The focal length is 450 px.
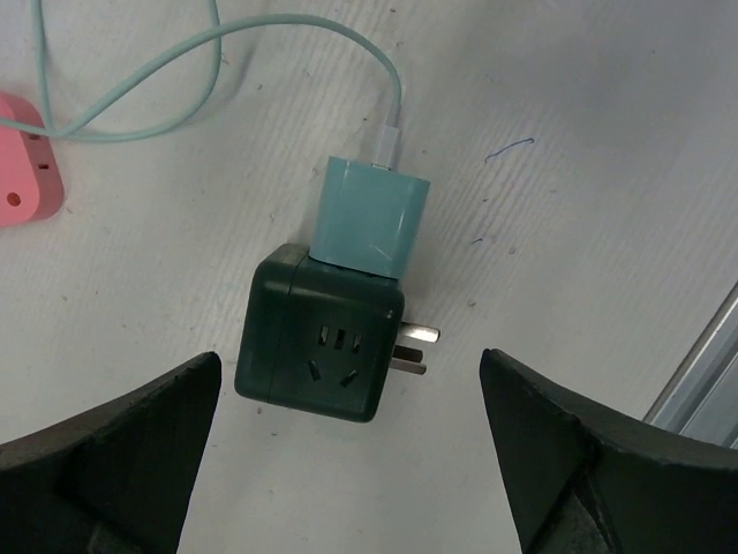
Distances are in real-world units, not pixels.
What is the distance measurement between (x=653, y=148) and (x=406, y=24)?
12.6 centimetres

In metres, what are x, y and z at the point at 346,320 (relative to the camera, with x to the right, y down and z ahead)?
(-0.011, 0.015, 0.166)

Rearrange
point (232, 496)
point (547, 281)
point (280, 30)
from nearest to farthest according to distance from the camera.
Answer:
1. point (280, 30)
2. point (547, 281)
3. point (232, 496)

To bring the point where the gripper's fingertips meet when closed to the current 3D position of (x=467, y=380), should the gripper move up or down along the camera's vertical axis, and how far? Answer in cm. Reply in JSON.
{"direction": "down", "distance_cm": 2.7}

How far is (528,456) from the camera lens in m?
0.104

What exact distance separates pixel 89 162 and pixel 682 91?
272mm

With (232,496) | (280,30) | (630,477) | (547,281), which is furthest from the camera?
(232,496)

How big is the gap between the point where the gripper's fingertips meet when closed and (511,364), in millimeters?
52

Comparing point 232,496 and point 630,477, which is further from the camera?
point 232,496

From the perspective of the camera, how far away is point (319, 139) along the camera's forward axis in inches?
8.02

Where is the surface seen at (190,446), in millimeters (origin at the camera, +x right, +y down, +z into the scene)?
(-50, 45, 121)

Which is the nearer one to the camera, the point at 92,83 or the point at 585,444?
the point at 585,444

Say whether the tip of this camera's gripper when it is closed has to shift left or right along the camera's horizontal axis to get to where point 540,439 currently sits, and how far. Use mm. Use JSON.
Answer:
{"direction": "right", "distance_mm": 43}

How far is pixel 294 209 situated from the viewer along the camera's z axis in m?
0.211

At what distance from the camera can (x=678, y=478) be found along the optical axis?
0.175ft

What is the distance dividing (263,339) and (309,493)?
125mm

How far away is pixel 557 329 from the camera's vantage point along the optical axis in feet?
0.745

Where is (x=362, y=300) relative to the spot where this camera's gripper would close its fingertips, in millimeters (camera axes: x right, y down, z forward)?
(3, -17, 18)

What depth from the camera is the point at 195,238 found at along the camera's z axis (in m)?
0.214

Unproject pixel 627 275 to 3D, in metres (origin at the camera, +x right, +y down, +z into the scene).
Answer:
(0.124, -0.003, 0.221)

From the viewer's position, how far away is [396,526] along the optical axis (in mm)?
254

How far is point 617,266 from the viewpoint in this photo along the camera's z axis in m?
0.220

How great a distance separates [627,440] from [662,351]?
0.190 meters

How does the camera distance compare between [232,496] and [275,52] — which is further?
[232,496]

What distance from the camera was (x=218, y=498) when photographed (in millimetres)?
248

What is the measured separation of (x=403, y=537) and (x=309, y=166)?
0.210 meters

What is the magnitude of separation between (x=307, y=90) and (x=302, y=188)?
43 millimetres
